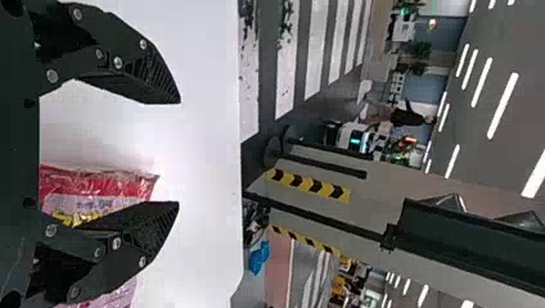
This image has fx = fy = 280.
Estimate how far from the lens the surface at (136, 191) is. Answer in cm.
~37.3 centimeters.
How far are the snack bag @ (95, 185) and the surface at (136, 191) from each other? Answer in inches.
~2.2 inches.
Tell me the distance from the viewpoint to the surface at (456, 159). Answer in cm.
~719.4 centimeters.
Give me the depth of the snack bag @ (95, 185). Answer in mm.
~325 millimeters.
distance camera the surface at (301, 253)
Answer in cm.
~471.7 centimeters.
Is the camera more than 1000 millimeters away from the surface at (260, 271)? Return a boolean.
True
